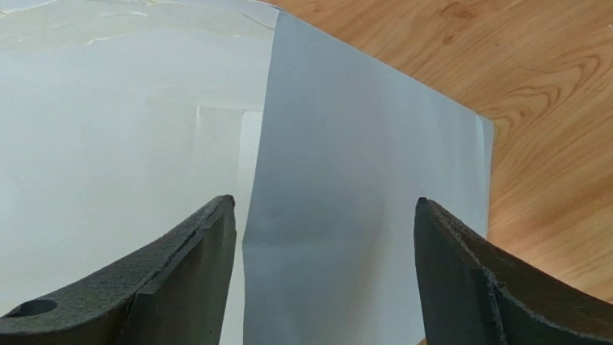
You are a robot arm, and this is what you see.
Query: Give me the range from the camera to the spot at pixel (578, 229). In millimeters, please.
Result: Roughly 327mm from the viewpoint.
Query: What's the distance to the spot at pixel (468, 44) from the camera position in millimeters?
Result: Somewhere near 359mm.
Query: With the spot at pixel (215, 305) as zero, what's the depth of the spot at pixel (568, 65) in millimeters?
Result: Around 203mm deeper.
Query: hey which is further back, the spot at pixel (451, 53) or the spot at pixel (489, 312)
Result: That would be the spot at pixel (451, 53).
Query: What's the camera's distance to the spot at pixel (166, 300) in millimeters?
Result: Roughly 88mm.
